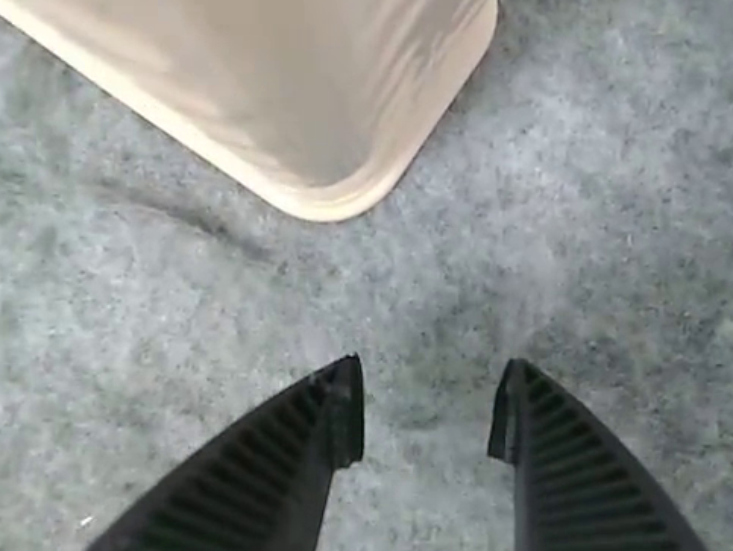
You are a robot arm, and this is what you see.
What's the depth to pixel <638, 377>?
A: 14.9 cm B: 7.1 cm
A

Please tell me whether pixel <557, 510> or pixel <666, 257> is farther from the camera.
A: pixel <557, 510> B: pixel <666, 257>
B

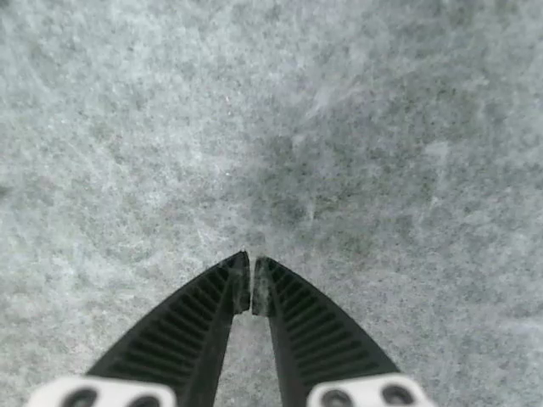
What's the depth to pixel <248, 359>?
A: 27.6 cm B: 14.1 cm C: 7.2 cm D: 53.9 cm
B

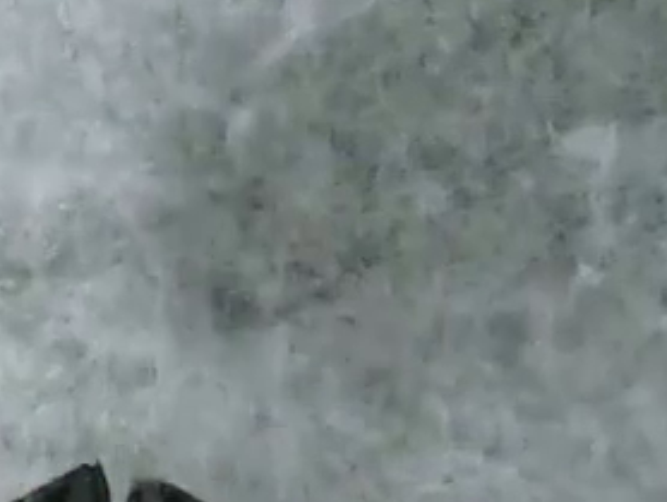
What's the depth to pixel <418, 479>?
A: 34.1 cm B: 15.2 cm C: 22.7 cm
B

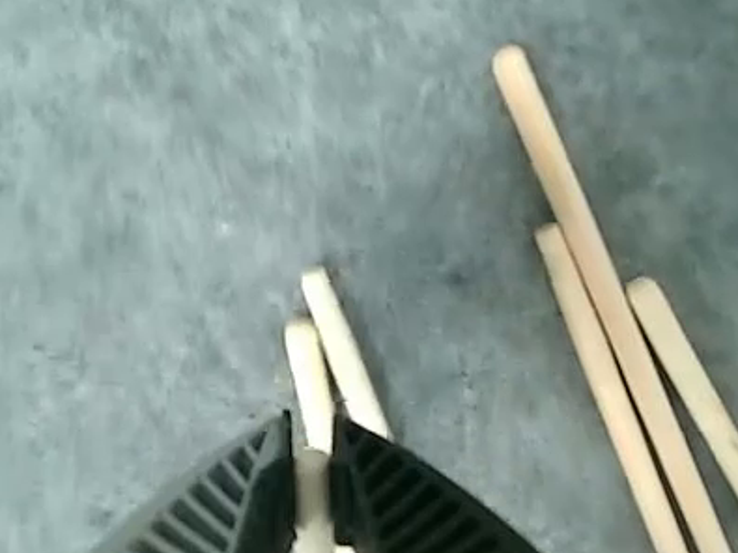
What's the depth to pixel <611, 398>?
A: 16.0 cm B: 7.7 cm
A

